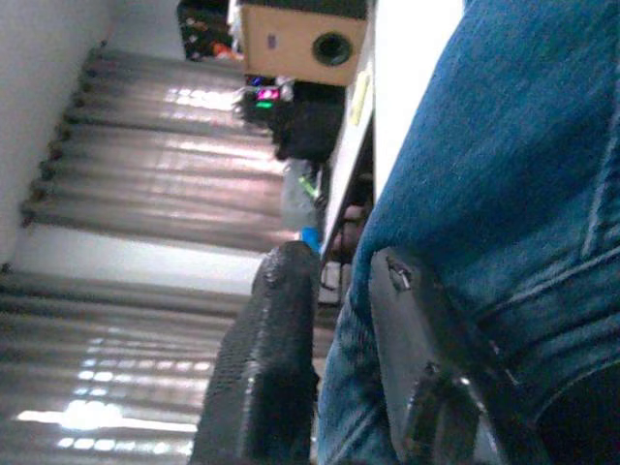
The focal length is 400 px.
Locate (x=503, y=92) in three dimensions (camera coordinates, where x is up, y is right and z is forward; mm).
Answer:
(33, 46, 90)

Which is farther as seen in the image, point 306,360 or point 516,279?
point 516,279

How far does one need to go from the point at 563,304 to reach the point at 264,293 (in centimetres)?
6.9

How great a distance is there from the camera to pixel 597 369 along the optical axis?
0.087 meters

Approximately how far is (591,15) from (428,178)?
48 millimetres

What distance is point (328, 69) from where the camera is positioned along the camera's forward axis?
0.949 metres

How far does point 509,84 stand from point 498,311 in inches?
2.14

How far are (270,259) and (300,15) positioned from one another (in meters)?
0.943

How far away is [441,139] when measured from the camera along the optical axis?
96 mm

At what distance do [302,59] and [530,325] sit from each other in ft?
3.149

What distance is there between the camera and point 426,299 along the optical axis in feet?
0.232

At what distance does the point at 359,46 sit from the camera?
0.916 metres

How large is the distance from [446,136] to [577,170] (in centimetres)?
3.0

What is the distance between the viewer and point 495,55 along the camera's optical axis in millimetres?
91

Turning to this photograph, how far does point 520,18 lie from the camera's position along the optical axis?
0.289 ft

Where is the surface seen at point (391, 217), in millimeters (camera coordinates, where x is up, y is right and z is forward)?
(4, 21, 99)

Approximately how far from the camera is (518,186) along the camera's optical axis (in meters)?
0.091

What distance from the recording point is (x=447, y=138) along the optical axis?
96 mm

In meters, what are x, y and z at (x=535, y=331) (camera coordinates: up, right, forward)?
(-0.024, 0.054, 0.091)

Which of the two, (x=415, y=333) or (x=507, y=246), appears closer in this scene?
(x=415, y=333)
